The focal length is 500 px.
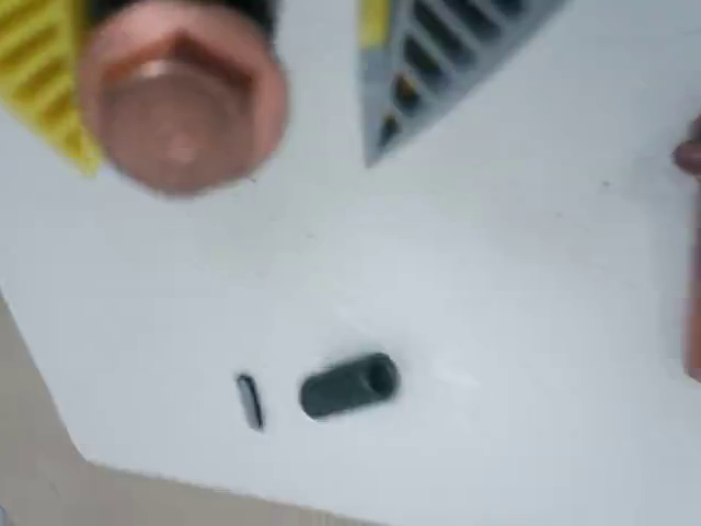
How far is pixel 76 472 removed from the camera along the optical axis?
0.212 meters

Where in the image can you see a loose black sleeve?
(348,386)

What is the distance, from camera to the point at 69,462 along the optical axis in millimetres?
212

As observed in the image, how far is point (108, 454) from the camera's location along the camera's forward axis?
23.5 cm

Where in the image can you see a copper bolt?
[181, 99]

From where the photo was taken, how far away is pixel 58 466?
210mm

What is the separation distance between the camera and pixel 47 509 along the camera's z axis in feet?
0.662

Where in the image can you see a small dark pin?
(250, 402)

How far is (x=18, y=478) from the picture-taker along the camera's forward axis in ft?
0.665
